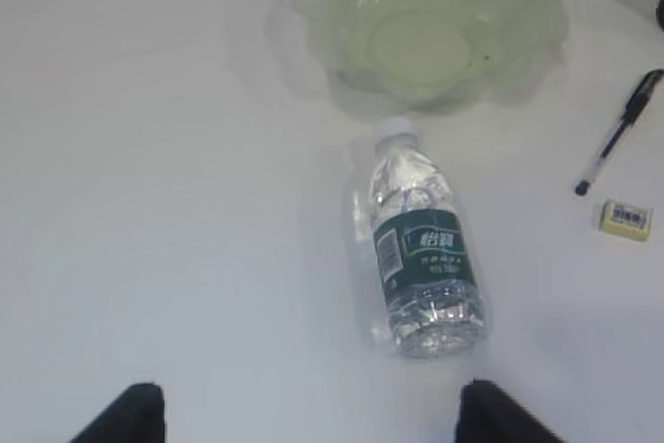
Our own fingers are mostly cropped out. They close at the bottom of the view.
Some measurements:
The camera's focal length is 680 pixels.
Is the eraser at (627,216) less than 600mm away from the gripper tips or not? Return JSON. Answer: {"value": true}
